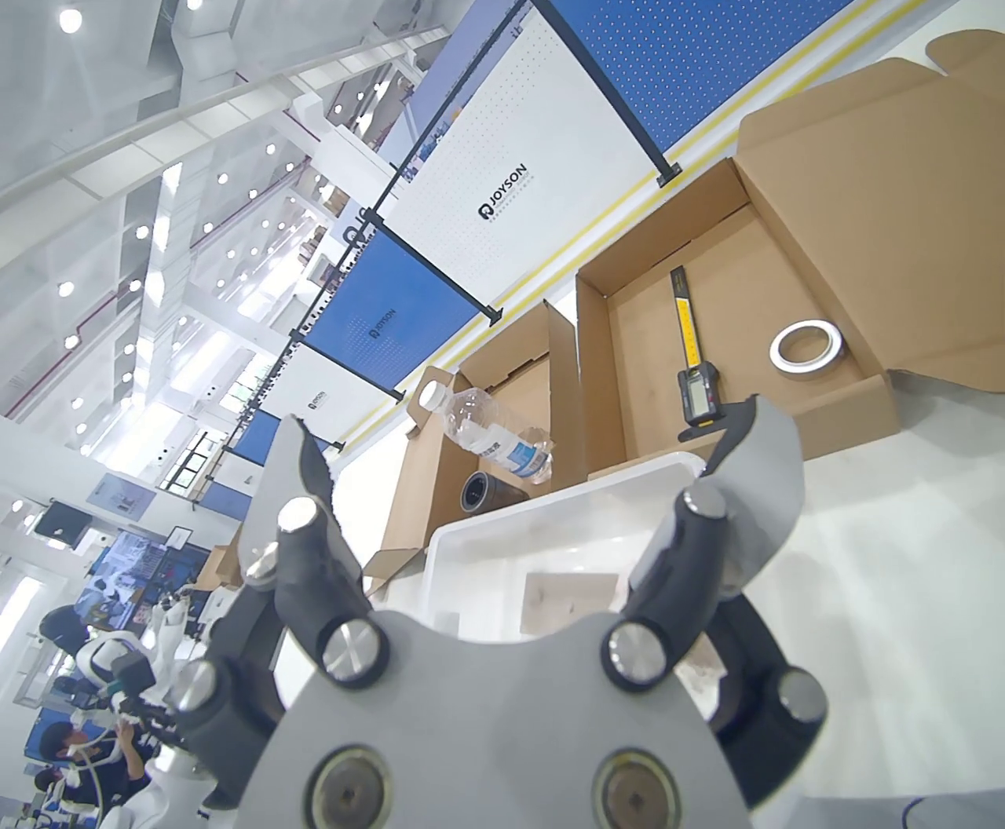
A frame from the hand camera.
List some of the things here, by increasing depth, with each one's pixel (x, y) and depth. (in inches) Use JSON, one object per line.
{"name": "cardboard box", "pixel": [870, 201], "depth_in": 10.2}
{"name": "silver metal ring", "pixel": [832, 351], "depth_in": 10.7}
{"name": "clear plastic bottle", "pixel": [472, 418], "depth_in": 15.4}
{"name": "black cylinder", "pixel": [483, 492], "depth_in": 16.9}
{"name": "white plastic bin", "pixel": [477, 568], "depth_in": 18.2}
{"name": "cardboard box", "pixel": [530, 367], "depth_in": 24.1}
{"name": "cardboard box", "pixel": [221, 567], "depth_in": 84.5}

